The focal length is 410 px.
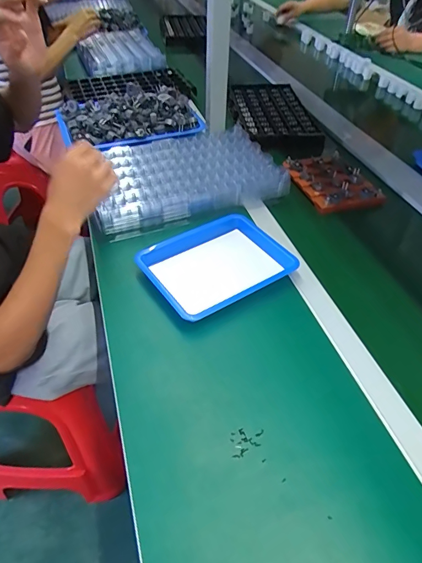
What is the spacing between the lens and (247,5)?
1935mm

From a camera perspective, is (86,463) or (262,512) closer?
(262,512)

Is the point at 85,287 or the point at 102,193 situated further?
the point at 85,287

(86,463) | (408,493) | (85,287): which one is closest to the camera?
(408,493)

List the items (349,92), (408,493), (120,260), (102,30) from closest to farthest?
1. (408,493)
2. (120,260)
3. (102,30)
4. (349,92)

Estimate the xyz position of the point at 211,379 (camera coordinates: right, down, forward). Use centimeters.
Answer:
(0.0, 12.5, 51.8)

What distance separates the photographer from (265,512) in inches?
16.40

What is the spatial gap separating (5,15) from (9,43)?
0.173ft

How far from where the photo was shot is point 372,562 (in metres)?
0.389

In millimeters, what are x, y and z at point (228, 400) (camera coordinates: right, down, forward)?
(22, 145, 500)

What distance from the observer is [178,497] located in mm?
422

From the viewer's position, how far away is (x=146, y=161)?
31.84 inches

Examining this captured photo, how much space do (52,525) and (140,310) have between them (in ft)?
2.416

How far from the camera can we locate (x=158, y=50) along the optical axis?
1293 mm

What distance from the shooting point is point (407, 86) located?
120.0 centimetres

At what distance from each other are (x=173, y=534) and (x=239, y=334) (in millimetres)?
258

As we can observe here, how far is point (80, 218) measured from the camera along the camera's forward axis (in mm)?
595

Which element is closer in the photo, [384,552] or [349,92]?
[384,552]

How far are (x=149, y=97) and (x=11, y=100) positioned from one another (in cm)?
34.6

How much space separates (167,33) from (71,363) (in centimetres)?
135.8

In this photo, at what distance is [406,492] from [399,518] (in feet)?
0.098

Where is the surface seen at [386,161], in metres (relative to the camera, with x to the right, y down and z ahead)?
(0.750, -0.512, 1.746)

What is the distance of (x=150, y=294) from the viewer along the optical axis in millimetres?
621
